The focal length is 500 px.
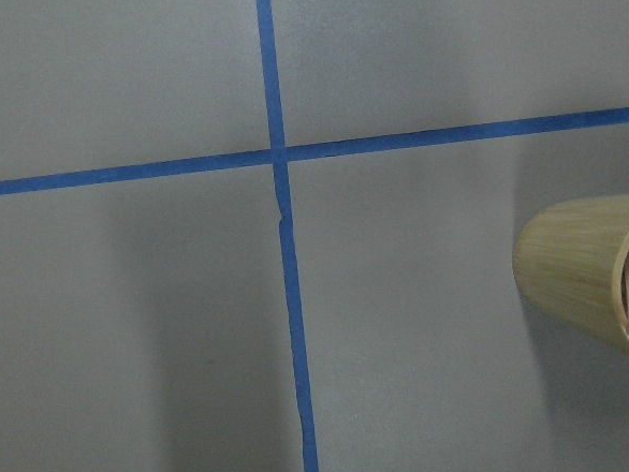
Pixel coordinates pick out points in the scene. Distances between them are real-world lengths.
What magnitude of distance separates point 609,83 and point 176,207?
300 mm

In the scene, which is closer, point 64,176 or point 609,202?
point 609,202

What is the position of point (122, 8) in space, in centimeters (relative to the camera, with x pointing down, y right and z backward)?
(-15.7, -13.2, -34.0)

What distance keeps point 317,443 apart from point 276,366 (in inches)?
2.39

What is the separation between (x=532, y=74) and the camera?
1.065 ft

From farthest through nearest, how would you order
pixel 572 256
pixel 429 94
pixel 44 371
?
pixel 44 371 → pixel 429 94 → pixel 572 256

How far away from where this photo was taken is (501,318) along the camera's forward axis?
33.3 centimetres

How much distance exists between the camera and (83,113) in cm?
34.5

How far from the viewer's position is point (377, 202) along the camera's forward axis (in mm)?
335

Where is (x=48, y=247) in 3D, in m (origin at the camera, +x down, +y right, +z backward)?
(0.008, -0.188, -0.352)

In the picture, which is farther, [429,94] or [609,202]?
[429,94]

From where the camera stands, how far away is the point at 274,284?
0.342 m

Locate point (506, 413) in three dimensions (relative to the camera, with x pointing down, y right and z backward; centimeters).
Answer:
(12.0, 13.0, -33.6)

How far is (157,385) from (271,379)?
0.081m

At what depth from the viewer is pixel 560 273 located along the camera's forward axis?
25.5 cm

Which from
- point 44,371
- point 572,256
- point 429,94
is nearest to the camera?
point 572,256

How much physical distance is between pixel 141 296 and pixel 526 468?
290mm

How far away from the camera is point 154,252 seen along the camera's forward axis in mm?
347

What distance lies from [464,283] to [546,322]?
0.198 feet

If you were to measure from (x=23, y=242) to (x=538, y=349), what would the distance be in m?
0.364

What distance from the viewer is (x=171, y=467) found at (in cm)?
35.3

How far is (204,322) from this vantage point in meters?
0.347

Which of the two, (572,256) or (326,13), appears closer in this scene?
(572,256)
